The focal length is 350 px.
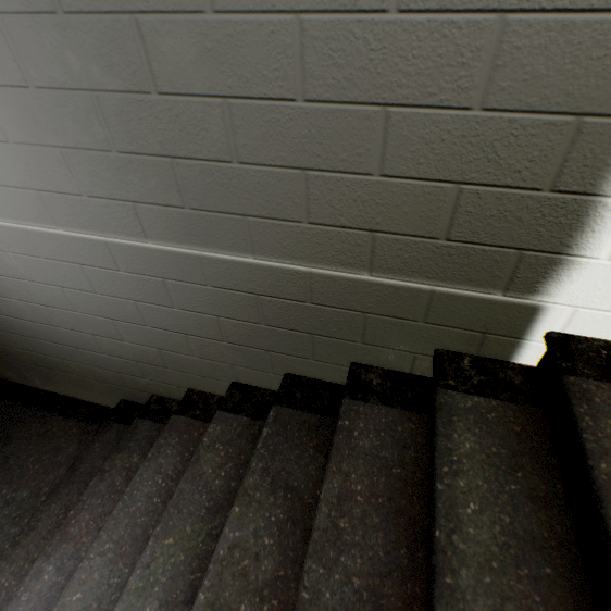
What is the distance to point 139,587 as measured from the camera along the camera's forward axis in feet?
4.07

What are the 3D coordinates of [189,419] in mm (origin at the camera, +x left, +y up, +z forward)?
(600, -585, 1866)

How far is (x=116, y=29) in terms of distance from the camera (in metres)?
0.82

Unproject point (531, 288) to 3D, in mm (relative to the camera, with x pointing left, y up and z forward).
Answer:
(-651, 51, 979)

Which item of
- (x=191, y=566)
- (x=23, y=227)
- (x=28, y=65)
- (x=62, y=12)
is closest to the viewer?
(x=62, y=12)

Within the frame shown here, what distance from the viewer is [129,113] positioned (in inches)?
37.9

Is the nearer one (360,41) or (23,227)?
(360,41)

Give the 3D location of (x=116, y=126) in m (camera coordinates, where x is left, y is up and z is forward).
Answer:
(0.55, 0.52, 1.00)

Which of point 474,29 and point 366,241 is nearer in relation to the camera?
point 474,29

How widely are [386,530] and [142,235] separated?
4.08 ft

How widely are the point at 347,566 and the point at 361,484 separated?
8.3 inches

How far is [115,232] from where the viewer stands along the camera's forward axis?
4.29 ft

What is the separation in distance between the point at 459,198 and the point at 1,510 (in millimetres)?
2833

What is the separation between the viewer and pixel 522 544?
0.82 metres

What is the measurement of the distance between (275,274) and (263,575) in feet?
3.06

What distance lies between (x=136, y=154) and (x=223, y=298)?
578 millimetres

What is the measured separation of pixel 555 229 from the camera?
0.85 m

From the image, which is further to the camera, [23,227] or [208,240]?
[23,227]

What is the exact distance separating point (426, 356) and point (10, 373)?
2.95 metres

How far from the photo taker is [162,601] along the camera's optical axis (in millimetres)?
1209

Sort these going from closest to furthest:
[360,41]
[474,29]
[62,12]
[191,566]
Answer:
[474,29], [360,41], [62,12], [191,566]

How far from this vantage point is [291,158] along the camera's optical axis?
917mm

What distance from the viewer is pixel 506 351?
117cm
